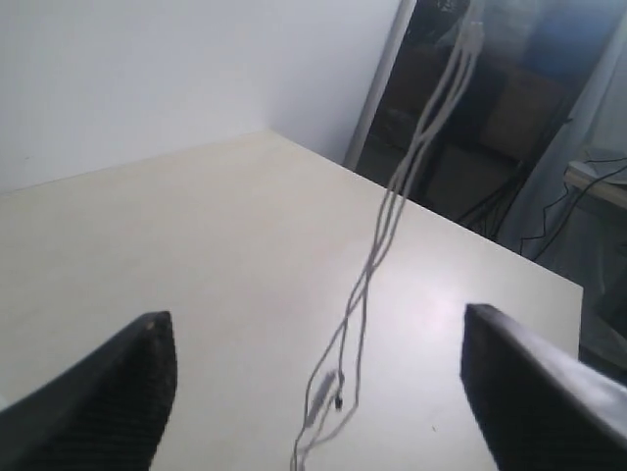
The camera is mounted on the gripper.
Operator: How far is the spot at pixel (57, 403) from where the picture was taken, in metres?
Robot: 0.077 metres.
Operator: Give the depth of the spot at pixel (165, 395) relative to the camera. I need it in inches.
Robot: 4.4 inches.
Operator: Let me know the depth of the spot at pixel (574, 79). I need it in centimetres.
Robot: 203.2 centimetres.
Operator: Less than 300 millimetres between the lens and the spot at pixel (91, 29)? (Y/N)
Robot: N.
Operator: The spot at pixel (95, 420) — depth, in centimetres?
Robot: 8.0 centimetres.
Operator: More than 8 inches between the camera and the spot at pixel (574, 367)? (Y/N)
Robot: N.
